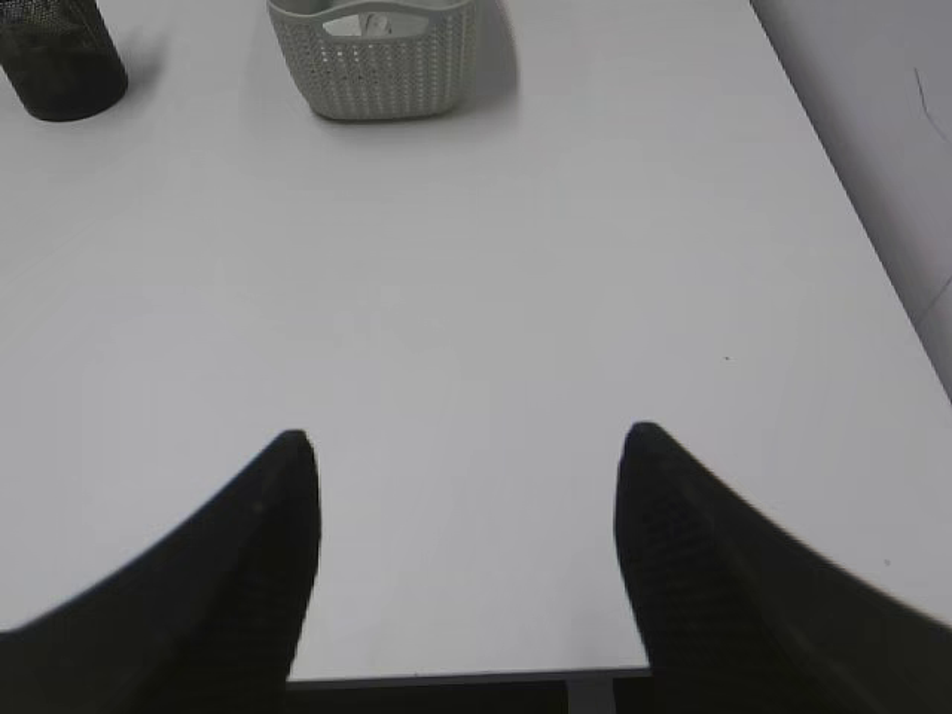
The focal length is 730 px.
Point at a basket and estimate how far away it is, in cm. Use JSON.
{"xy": [368, 60], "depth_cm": 48.8}
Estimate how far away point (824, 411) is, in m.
0.380
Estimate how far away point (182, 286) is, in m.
0.440
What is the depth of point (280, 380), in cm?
39.7
